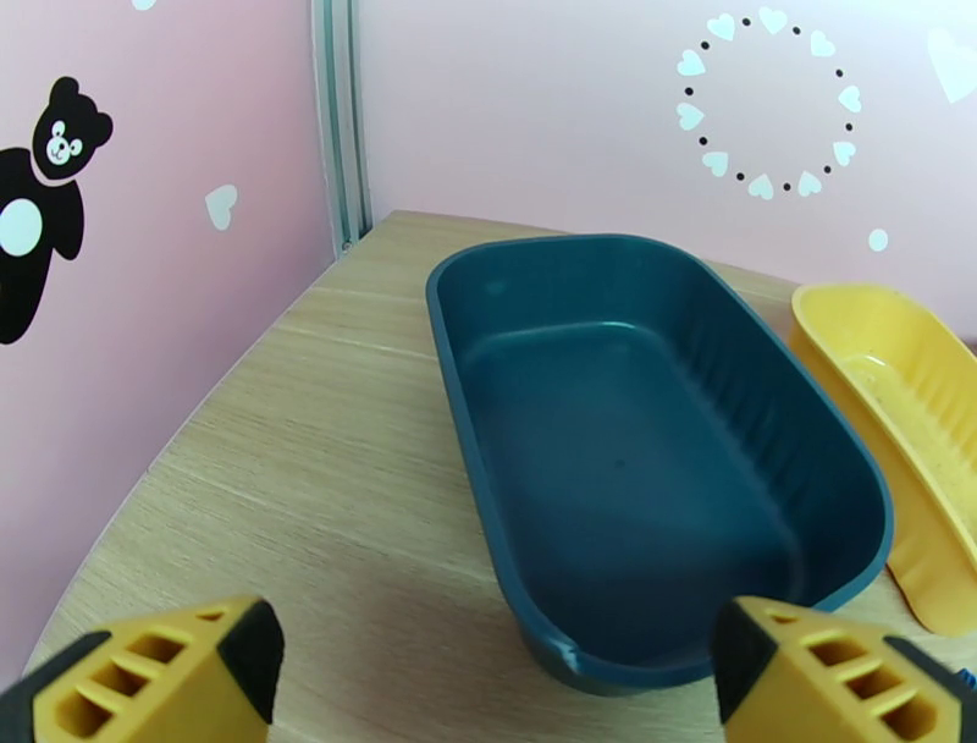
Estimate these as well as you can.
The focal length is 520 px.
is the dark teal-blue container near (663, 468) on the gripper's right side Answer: yep
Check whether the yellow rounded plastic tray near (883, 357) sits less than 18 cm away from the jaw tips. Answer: nope
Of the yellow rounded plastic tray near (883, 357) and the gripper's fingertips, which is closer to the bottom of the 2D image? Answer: the gripper's fingertips
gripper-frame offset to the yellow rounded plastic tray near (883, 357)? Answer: 30.3 cm right; 3.9 cm down; 22.2 cm forward
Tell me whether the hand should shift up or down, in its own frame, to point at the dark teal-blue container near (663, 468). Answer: down
